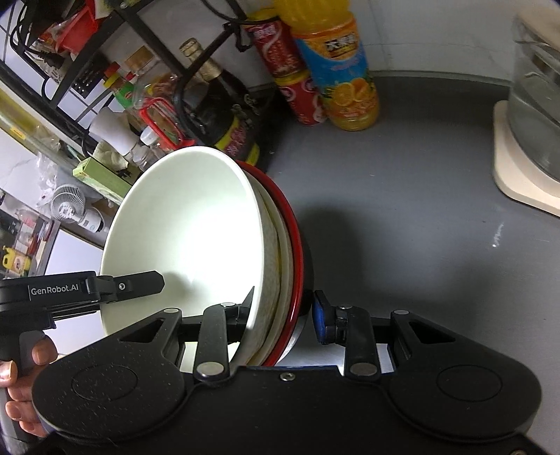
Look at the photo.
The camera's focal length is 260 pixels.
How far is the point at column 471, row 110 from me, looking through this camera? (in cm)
27.8 cm.

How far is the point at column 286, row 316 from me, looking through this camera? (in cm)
11.9 cm.

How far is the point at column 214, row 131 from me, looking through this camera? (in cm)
29.8 cm.

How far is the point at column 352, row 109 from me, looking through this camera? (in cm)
31.3 cm.

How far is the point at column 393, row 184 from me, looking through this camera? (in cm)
29.9 cm.

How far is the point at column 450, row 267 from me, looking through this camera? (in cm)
24.0 cm.

